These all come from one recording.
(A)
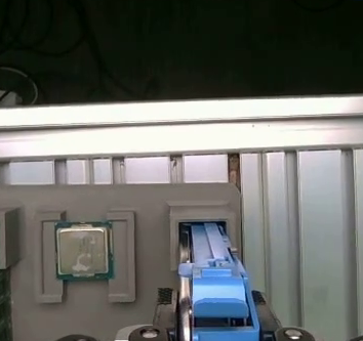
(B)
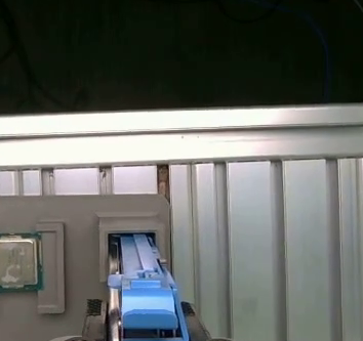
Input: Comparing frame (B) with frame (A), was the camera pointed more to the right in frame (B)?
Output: yes
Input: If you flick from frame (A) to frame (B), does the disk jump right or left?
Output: left
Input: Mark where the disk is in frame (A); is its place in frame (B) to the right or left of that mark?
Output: left
